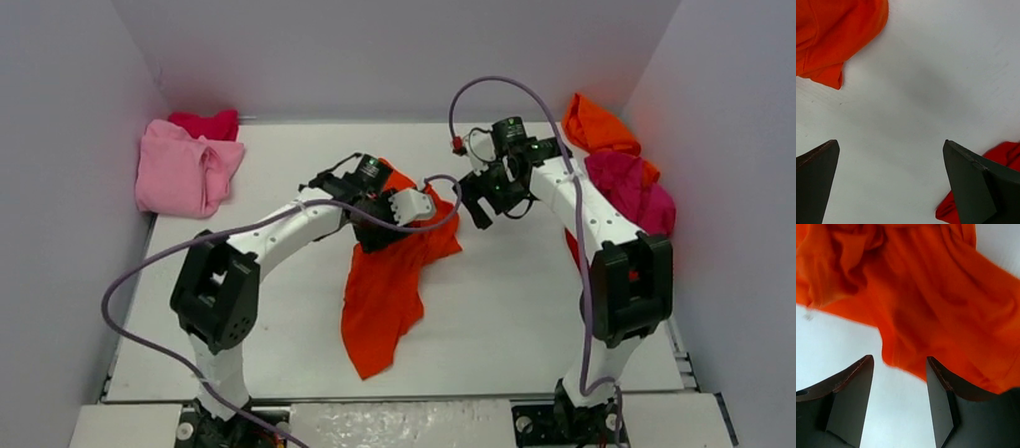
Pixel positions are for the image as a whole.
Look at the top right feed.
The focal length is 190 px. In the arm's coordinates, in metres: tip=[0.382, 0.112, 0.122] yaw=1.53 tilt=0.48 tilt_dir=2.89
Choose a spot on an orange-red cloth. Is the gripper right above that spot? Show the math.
Orange-red cloth: at (798, 34)
Spot straight below the gripper: (881, 99)
Error right in the image ≈ -0.079 m
Error up in the image ≈ 0.081 m
Image right, in the arm's axes = (cos(yaw), sin(yaw)) = (cos(1.53), sin(1.53)) = (0.041, 0.999)
Image up, in the arm's axes = (-sin(yaw), cos(yaw)) = (-0.999, 0.041)
Move = error right × image right + error up × image up = -0.079 × (0.041, 0.999) + 0.081 × (-0.999, 0.041) = (-0.084, -0.076) m
Goal = tip + move = (0.382, 0.112) + (-0.084, -0.076) = (0.298, 0.036) m
Length of the move = √((-0.084)² + (-0.076)²) = 0.113 m
Lined up (within 0.02 m)? 0.113 ≥ 0.02, so no
